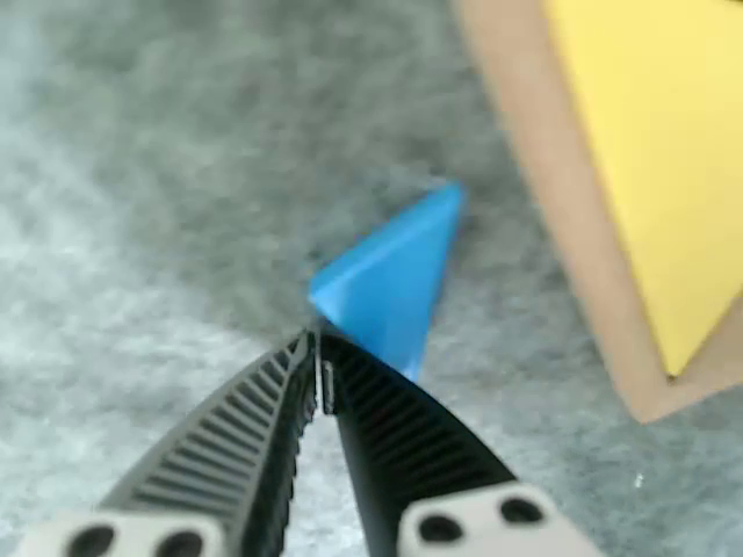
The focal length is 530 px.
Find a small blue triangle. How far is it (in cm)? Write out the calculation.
Location: (377, 293)
Edge pixels: (340, 257), (439, 283)
Size in the image = √((439 - 340)² + (283 - 257)²) = 102 px
Physical size ≈ 2.3 cm
Distance = focal length · physical size / size in the image = 530 · 2.3 / 102 = 12.0 cm
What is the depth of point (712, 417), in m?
0.159
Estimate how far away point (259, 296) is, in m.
0.121
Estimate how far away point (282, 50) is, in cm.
9.2
